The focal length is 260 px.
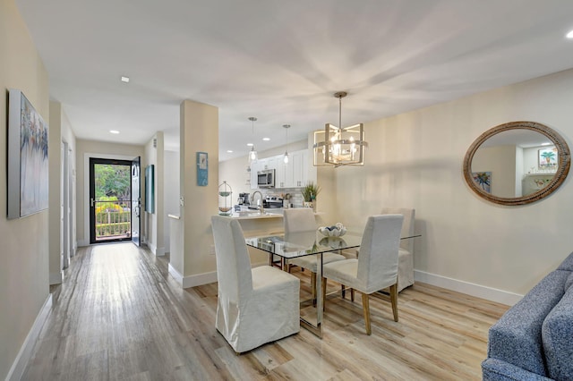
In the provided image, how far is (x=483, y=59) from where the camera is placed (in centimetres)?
236

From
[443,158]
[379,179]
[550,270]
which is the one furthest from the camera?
[379,179]

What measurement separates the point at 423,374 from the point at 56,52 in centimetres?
390

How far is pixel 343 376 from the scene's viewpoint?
71.7 inches

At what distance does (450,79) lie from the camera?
275 cm

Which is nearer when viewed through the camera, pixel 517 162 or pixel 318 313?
pixel 318 313

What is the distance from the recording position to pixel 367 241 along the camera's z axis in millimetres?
2311

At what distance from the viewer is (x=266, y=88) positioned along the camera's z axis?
3.01 meters

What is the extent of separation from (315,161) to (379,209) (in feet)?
5.05

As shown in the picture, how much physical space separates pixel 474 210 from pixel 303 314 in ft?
7.92

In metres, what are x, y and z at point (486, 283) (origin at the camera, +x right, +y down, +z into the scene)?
(2.37, 1.10, 3.12)

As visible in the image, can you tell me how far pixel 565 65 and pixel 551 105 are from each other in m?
0.37

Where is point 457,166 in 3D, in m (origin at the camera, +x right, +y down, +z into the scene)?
(2.19, -0.30, 3.38)

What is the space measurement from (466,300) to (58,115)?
18.8 feet

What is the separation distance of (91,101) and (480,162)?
499 cm

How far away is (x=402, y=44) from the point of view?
2107 millimetres

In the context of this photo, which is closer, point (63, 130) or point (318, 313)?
point (318, 313)

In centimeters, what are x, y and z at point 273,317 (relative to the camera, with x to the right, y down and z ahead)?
(-11, 107, 220)

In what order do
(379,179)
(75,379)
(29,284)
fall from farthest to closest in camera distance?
(379,179), (29,284), (75,379)

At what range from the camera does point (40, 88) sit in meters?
2.45

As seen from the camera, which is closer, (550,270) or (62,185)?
(550,270)

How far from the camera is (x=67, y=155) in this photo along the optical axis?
4.53 m

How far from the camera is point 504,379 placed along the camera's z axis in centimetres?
90
